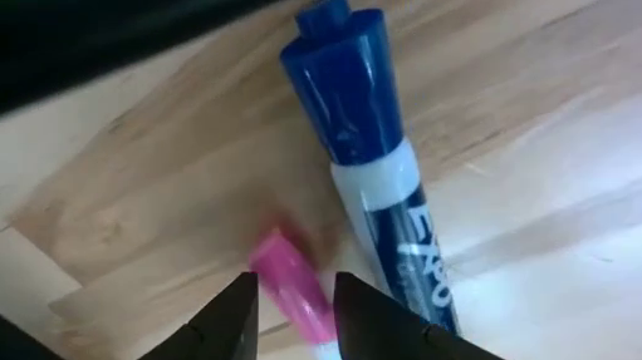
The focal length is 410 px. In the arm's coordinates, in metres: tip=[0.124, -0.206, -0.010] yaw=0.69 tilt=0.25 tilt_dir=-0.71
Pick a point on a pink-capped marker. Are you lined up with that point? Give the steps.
Pink-capped marker: at (289, 287)
Going straight down, the gripper lands at: (299, 293)
Gap right in the picture ≈ -0.003 m
Gap up in the picture ≈ 0.004 m
Picture right, in the arm's axes = (cos(yaw), sin(yaw)) = (cos(0.69), sin(0.69)) = (0.771, 0.637)
Picture up, in the arm's axes = (-sin(yaw), cos(yaw)) = (-0.637, 0.771)
Move = gap right · picture right + gap up · picture up = -0.003 · (0.771, 0.637) + 0.004 · (-0.637, 0.771) = (-0.005, 0.001) m
New position = tip + move = (0.124, -0.206) + (-0.005, 0.001) = (0.119, -0.205) m
Distance to move = √((-0.005)² + 0.001²) = 0.005 m
Lined up (within 0.02 m)? 0.005 < 0.02, so yes
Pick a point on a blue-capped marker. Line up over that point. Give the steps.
Blue-capped marker: at (372, 181)
Going straight down, the gripper lands at: (299, 293)
Gap right in the picture ≈ 0.010 m
Gap up in the picture ≈ 0.041 m
Picture right, in the arm's axes = (cos(yaw), sin(yaw)) = (cos(0.69), sin(0.69)) = (0.771, 0.637)
Picture up, in the arm's axes = (-sin(yaw), cos(yaw)) = (-0.637, 0.771)
Move = gap right · picture right + gap up · picture up = 0.010 · (0.771, 0.637) + 0.041 · (-0.637, 0.771) = (-0.018, 0.038) m
New position = tip + move = (0.124, -0.206) + (-0.018, 0.038) = (0.106, -0.168) m
Distance to move = √((-0.018)² + 0.038²) = 0.042 m
Lined up to begin with (within 0.02 m)? 0.042 ≥ 0.02, so no
